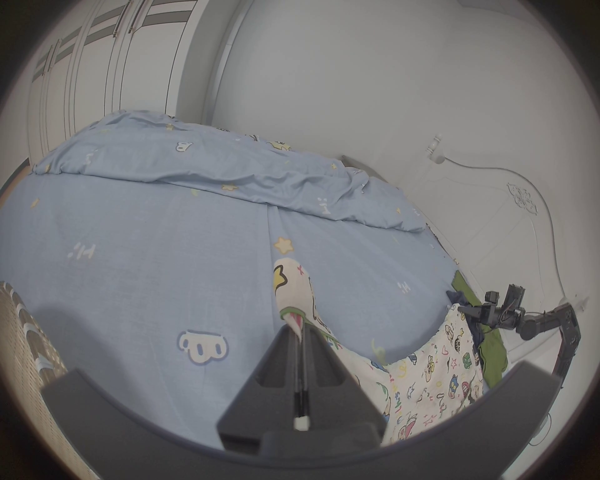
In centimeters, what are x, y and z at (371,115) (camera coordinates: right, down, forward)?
(63.4, -109.7, 113.9)

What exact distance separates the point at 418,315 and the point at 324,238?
0.923 ft

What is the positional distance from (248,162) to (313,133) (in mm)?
1113

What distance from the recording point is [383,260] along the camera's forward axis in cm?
38.7

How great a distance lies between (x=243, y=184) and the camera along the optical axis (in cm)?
33.9

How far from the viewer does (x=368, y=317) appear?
0.805 ft

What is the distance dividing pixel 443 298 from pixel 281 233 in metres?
0.544

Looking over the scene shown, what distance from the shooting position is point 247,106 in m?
0.953

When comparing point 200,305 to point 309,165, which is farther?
point 309,165

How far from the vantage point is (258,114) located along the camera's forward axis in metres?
1.014

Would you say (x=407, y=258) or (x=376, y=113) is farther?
(x=376, y=113)

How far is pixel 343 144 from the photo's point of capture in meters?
1.316

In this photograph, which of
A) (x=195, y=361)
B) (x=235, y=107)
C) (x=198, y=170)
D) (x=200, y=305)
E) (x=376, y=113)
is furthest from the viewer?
(x=376, y=113)

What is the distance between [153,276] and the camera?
157 mm

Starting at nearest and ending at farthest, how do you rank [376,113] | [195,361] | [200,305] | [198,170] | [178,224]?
[195,361] → [200,305] → [178,224] → [198,170] → [376,113]

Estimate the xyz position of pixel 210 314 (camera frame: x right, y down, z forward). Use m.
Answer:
(-0.103, 0.087, 0.162)

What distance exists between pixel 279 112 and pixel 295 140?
0.269m

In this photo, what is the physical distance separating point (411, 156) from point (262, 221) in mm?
1422

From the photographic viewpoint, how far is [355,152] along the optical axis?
4.574 ft

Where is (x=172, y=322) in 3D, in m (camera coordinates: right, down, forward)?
(-0.139, 0.090, 0.136)

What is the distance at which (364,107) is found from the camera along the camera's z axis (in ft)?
3.546

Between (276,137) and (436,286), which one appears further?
(276,137)

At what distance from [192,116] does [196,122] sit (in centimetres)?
9.8
